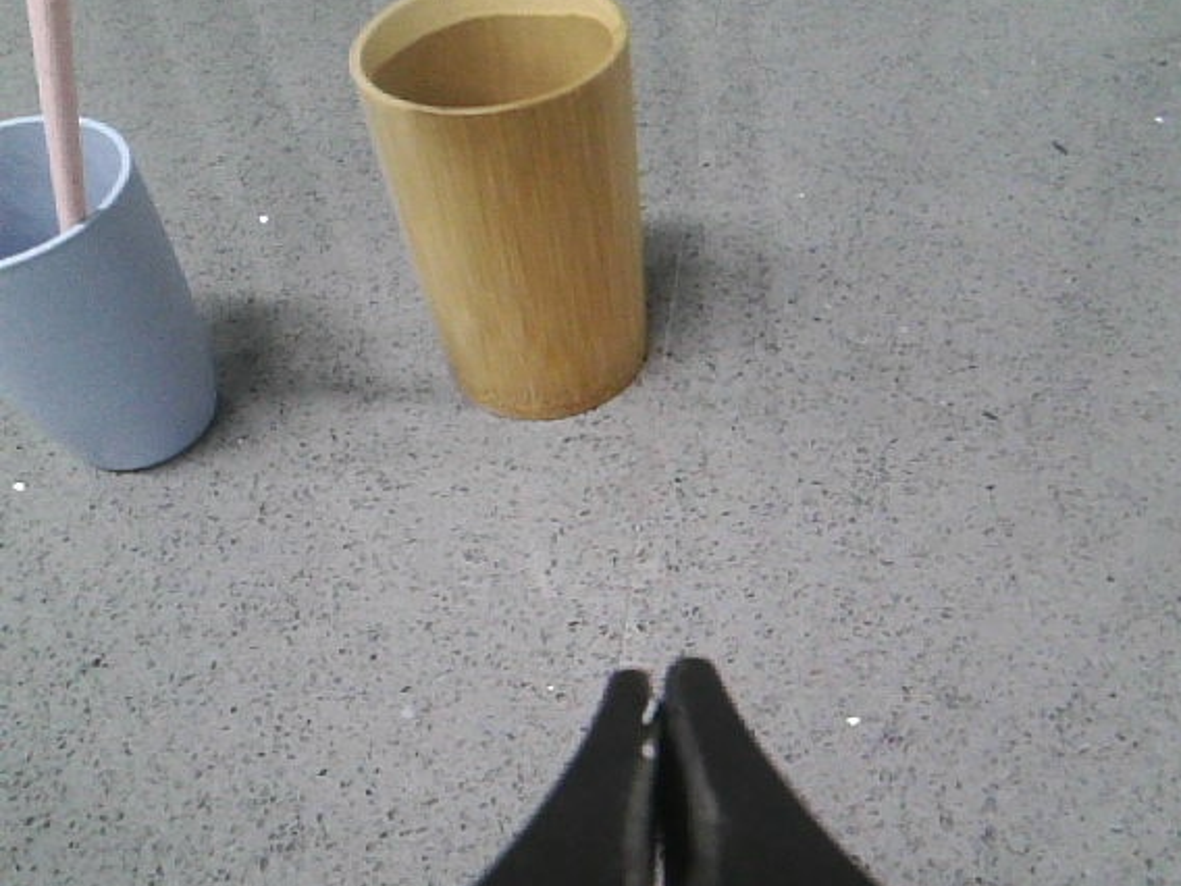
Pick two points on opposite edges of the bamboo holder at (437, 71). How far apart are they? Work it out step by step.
Physical size ≈ 7.7 cm
Opposite edges: (397, 210), (636, 192)
Apparent size = √((636 − 397)² + (210 − 192)²) = 240 px
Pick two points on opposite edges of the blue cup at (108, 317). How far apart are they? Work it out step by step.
Physical size ≈ 11.7 cm
Opposite edges: (108, 127), (108, 468)
Apparent size = 468 − 127 = 341 px
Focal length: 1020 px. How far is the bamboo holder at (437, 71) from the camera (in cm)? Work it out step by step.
Depth = focal length × physical size / apparent size = 1020 × 7.7 / 240 = 32.7 cm
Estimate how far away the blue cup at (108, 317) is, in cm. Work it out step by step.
Depth = focal length × physical size / apparent size = 1020 × 11.7 / 341 = 35.0 cm
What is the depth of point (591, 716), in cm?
30.7
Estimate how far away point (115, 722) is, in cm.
31.2
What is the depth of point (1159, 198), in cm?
44.9
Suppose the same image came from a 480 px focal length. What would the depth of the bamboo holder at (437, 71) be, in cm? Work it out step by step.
Depth = focal length × physical size / apparent size = 480 × 7.7 / 240 = 15.4 cm
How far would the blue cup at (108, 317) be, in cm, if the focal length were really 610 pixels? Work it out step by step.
Depth = focal length × physical size / apparent size = 610 × 11.7 / 341 = 20.9 cm
